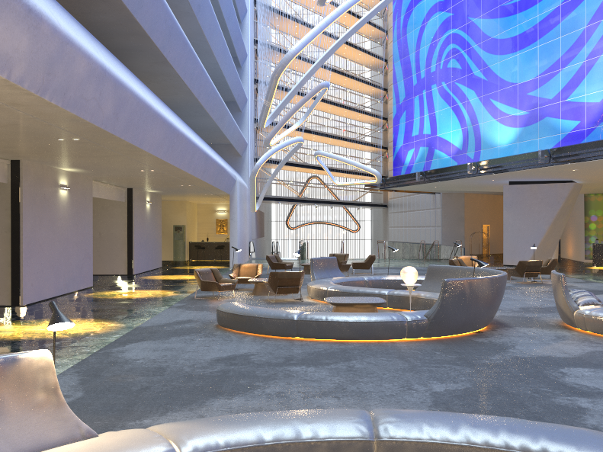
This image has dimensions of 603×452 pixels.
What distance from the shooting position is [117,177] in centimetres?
2150

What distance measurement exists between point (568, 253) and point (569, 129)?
16.0 metres

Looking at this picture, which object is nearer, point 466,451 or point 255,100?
point 466,451

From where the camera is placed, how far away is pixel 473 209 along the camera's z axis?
4699cm

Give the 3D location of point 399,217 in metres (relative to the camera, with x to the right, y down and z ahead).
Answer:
(8.15, -0.69, 56.35)

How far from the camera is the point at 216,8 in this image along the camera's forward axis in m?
30.5

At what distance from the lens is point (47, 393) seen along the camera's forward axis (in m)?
4.38

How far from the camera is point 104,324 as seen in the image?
12.7 m

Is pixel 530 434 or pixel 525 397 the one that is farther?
pixel 525 397

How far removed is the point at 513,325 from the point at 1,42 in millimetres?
9722

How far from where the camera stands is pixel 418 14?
126 ft

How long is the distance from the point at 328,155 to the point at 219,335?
28.6 meters

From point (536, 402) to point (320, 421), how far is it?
126 inches

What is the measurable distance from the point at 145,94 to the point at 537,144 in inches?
780

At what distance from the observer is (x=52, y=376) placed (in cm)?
441

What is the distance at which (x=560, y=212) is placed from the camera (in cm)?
3214

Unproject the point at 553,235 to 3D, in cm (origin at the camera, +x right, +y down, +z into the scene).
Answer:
(1206, 48, 3269)

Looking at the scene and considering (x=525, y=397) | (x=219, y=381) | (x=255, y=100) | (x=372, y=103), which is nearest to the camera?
(x=525, y=397)

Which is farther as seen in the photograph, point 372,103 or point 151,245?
point 372,103

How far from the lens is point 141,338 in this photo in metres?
11.0

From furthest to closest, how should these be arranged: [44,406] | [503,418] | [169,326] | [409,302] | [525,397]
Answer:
[409,302]
[169,326]
[525,397]
[503,418]
[44,406]

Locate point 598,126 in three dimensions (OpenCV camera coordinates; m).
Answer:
(10.84, -3.64, 24.99)

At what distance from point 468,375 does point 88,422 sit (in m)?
4.53
